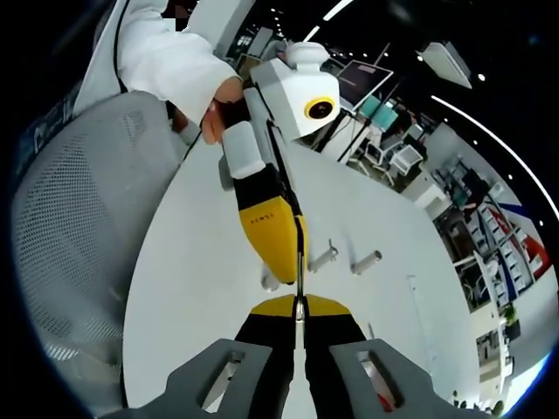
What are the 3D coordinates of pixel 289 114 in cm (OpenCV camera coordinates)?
(-0.2, -8.2, 13.8)

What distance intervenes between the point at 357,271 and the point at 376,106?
1.84 m

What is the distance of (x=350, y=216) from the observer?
17.67 inches

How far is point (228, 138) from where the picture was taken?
3.84 inches

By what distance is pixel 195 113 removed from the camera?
139 mm

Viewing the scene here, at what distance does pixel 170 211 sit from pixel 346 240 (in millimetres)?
337

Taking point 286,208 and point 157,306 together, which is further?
point 157,306

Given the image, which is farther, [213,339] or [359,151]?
[359,151]

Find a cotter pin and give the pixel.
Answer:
(299,307)

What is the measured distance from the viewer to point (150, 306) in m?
0.15

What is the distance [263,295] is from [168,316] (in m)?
0.13

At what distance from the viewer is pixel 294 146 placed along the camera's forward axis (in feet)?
1.84

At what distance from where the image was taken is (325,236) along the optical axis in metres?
0.36

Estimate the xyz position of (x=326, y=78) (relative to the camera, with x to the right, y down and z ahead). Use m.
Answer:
(0.027, -0.105, 0.114)

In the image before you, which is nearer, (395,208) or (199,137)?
(199,137)

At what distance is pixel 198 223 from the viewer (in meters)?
0.25

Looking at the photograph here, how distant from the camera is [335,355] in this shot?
53 mm

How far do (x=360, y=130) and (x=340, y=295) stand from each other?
1.88m
